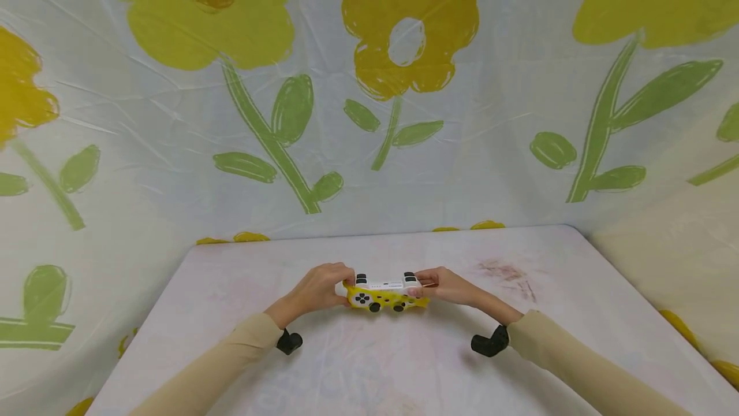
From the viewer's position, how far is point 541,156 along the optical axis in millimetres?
553

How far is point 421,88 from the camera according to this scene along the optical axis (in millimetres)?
431

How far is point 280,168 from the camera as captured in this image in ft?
1.838

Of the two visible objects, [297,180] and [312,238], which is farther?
[312,238]

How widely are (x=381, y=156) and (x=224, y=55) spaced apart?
30.2 centimetres

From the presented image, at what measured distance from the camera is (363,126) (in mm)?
475

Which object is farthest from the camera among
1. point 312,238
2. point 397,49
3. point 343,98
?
point 312,238

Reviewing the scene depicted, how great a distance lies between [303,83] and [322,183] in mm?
220

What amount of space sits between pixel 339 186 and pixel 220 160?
242 mm

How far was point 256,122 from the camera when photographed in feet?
1.592

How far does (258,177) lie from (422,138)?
0.348 m

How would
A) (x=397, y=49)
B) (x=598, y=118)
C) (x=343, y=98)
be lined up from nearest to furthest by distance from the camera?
(x=397, y=49) → (x=343, y=98) → (x=598, y=118)

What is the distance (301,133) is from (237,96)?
11.8cm

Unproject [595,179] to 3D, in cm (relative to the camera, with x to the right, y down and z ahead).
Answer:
(50.4, -6.5, 58.1)

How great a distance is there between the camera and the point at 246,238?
0.722m

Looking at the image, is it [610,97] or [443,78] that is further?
[610,97]

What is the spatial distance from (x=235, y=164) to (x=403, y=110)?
0.345 m

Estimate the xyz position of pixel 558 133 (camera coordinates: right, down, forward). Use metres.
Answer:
(0.376, -0.153, 0.511)

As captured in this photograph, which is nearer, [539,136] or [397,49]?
[397,49]

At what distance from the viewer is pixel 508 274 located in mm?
591

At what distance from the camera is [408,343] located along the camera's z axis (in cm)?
48.3

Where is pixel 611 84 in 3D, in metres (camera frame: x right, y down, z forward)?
(0.418, -0.224, 0.450)

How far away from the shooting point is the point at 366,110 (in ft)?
1.497
